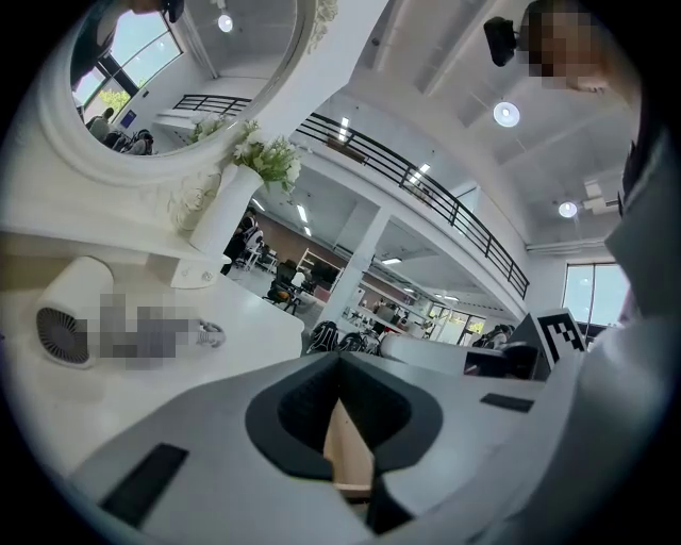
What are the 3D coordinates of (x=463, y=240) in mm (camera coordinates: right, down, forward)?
(2392, -557, 2581)

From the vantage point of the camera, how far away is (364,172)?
7.653ft

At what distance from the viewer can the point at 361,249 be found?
2387 mm

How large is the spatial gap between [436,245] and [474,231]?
1480 mm

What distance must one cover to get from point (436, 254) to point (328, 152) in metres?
2.78

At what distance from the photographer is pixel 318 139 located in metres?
2.49

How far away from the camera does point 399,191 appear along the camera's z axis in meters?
2.40

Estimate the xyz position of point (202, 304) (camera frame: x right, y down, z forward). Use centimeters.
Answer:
(-29.3, 7.8, 28.3)

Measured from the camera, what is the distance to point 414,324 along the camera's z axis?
2.58m

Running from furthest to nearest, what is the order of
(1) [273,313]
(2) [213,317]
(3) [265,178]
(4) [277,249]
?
(4) [277,249] → (1) [273,313] → (3) [265,178] → (2) [213,317]

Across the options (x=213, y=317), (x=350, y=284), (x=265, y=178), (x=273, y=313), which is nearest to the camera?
(x=213, y=317)

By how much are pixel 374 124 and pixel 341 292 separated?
13.458ft

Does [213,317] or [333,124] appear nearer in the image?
[213,317]

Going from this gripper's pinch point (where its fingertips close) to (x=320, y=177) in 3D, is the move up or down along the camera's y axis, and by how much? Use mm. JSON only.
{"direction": "up", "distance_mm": 1599}

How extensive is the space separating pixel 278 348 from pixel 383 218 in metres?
2.46

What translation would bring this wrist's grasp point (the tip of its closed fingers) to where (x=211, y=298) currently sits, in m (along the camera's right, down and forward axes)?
(-0.317, 0.019, 0.219)

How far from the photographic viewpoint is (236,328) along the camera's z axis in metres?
0.29

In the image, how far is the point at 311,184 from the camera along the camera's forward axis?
3.00 meters

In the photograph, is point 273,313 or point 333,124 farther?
point 333,124

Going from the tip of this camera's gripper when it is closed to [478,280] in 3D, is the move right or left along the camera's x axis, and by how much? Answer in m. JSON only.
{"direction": "right", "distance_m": 2.913}

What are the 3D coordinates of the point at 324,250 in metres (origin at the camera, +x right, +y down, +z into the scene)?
(-0.493, -0.655, 5.603)

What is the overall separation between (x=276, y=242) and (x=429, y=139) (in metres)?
5.40

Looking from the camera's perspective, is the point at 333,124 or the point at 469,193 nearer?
the point at 333,124

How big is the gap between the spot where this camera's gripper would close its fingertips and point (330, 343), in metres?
2.08

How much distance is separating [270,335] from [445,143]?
4.75 metres

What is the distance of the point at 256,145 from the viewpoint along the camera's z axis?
0.938 feet

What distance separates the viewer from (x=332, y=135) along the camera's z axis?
252.4 centimetres
